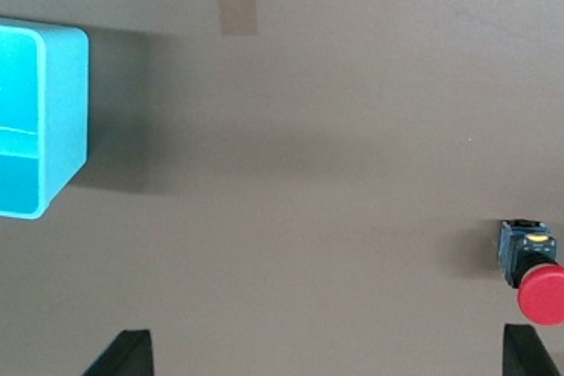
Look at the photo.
To aim at the cyan bin @ [61, 118], where should the TCP go, across and up or down? Answer in cm. left by 17.0, up by 4.5
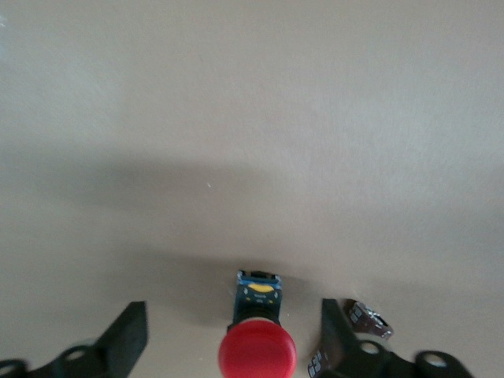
To aim at the red push-button @ [257, 353], where should the TCP go, across and up or down? Answer in cm. right by 1.2, down by 1.2
